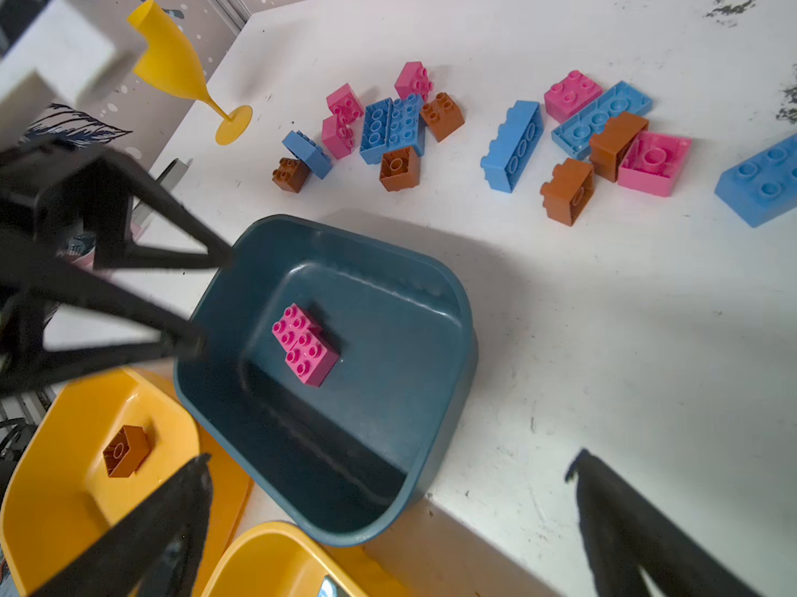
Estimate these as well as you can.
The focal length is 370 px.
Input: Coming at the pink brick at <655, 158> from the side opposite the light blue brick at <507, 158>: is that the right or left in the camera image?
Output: right
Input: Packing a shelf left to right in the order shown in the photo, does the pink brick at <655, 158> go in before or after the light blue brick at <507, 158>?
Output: after
